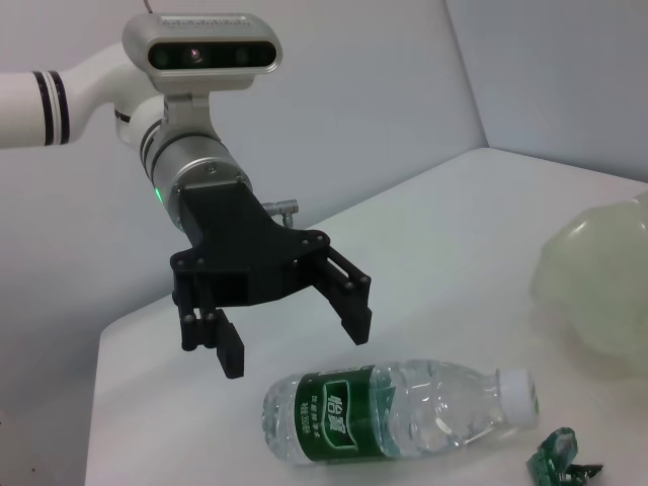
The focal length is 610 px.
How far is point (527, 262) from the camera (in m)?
0.57
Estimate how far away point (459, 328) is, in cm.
51.3
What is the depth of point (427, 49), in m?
0.84
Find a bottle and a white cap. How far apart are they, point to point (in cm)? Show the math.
Bottle: pixel (417, 407), depth ≈ 38.1 cm
White cap: pixel (518, 400), depth ≈ 36.5 cm
Offset across the image ≈ 5.8 cm
Depth offset = 38.1 - 36.5 = 1.6 cm
Straight-line distance = √(offset across the image² + depth offset²) = √(5.8² + 1.6²) = 6.0 cm
